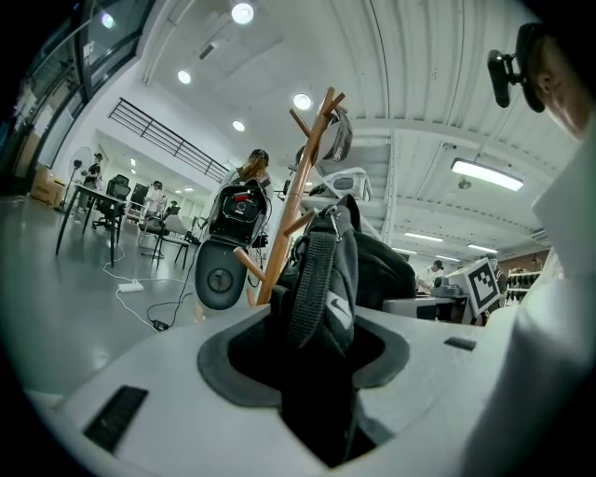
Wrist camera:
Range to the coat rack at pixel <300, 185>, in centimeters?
About 31.9 centimeters.
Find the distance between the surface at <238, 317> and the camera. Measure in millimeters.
Around 79 millimeters.
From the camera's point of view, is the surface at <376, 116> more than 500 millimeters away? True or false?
true
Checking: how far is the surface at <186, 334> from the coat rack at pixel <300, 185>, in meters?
Best guess: 0.322 meters.
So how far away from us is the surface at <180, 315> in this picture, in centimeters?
I'd estimate 87.9 centimeters.
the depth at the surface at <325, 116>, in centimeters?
About 35.2 centimeters.
